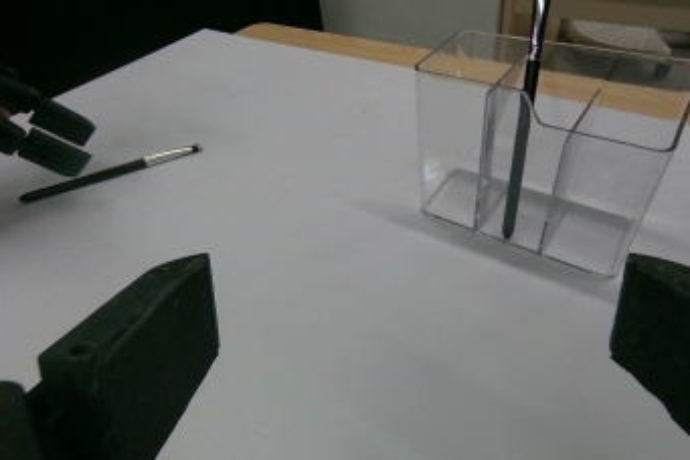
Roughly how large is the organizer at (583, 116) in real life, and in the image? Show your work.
Actual size ≈ 12.5 cm
Edge pixels: (416, 86), (662, 174)
Apparent size = √((662 − 416)² + (174 − 86)²) = 261 px
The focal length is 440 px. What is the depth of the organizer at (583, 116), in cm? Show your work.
Distance from the camera = focal length × actual size ÷ apparent size = 440 × 12.5 ÷ 261 = 21.1 cm
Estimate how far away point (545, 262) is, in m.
0.260
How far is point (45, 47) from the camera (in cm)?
111.0
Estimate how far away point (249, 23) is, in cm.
155.5
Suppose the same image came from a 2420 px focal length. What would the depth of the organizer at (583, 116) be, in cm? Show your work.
Distance from the camera = focal length × actual size ÷ apparent size = 2420 × 12.5 ÷ 261 = 115.9 cm
